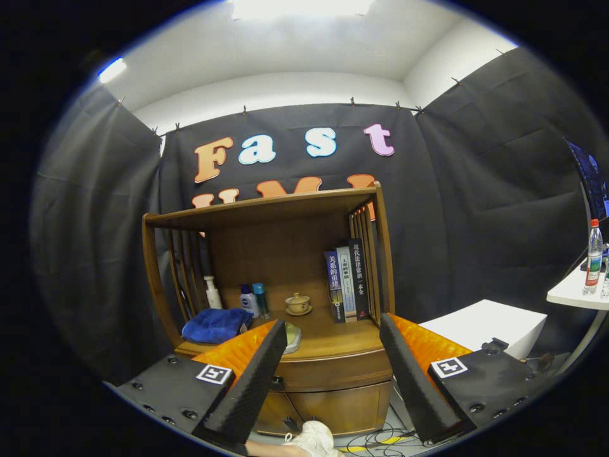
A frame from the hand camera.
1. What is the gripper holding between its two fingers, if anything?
Nothing
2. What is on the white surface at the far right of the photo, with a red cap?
Bottle
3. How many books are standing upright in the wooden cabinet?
There are three books standing upright in the cabinet.
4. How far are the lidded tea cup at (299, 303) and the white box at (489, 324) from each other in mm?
705
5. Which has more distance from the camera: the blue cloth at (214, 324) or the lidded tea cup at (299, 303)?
lidded tea cup
